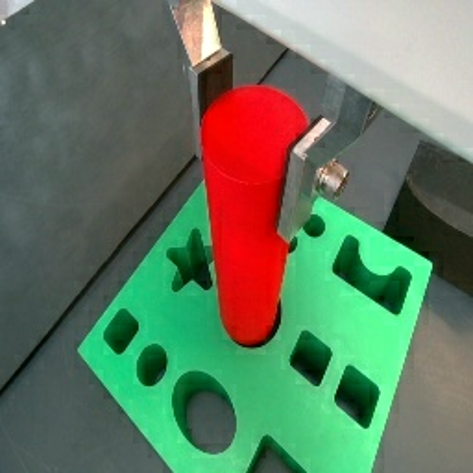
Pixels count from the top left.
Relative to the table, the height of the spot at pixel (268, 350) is 51 millimeters.
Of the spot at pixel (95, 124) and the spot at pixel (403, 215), the spot at pixel (403, 215) is lower.
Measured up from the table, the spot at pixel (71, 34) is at 143 millimeters.
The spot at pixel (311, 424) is 52 millimeters above the table.
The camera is 288 millimeters above the table.
